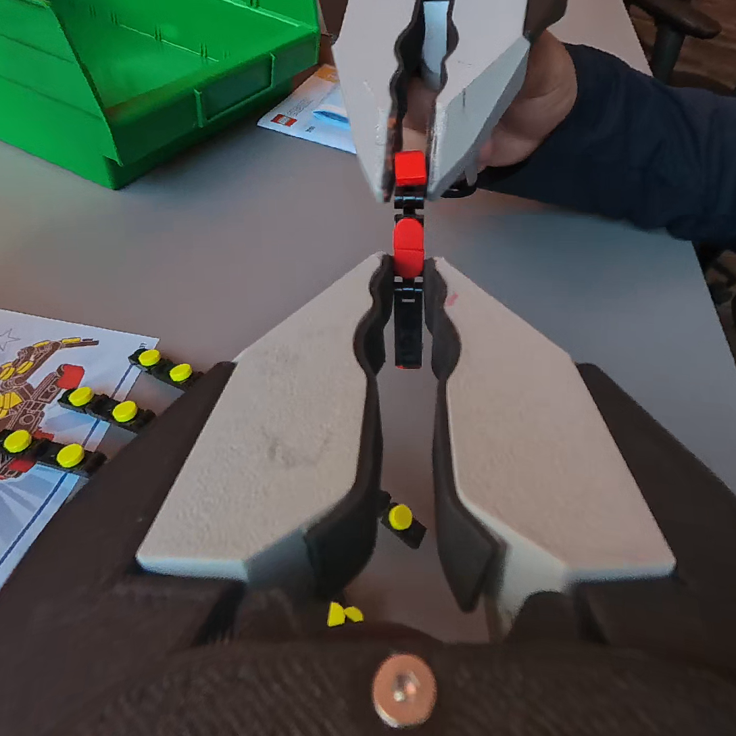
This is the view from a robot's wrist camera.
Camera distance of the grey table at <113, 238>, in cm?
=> 29.2
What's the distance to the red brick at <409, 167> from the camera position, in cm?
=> 14.3
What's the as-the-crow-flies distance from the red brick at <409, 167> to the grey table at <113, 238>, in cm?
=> 20.7
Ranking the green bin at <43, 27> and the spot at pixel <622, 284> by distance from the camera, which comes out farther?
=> spot at pixel <622, 284>
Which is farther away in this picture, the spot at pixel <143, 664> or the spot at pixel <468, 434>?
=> spot at pixel <468, 434>
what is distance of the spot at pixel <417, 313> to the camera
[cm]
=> 14.0
